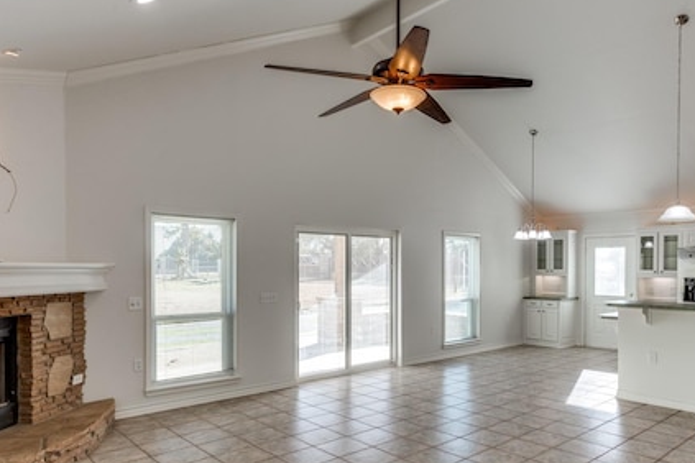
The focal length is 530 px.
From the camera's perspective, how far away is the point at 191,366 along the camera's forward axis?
567cm

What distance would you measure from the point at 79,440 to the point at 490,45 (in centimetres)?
528

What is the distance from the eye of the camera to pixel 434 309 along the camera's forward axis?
7.69 m

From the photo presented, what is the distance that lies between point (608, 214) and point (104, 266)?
7.53 metres

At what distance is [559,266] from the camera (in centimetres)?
899

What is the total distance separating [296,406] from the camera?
543 centimetres

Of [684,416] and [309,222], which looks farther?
[309,222]

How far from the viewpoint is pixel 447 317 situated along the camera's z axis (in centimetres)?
801

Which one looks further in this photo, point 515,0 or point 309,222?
point 309,222

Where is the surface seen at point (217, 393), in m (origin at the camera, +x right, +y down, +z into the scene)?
(-1.37, 1.75, 5.74)

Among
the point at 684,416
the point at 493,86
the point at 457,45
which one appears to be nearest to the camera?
the point at 493,86

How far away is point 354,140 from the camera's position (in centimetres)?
675

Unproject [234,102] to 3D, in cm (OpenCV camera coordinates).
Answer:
(-115, -132, 579)

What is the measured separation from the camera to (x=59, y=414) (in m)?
4.58

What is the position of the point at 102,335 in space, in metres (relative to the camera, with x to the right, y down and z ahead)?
(-2.22, 0.98, 5.06)

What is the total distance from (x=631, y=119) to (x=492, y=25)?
2146mm

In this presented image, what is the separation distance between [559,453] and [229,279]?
12.3 feet

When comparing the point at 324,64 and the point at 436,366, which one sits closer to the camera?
the point at 324,64

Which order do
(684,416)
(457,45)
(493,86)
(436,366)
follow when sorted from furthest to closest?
(436,366) → (457,45) → (684,416) → (493,86)

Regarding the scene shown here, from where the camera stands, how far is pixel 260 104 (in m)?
5.96

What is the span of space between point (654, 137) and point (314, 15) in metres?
4.30

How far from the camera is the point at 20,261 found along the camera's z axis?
4.60 meters

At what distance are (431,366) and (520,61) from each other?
162 inches
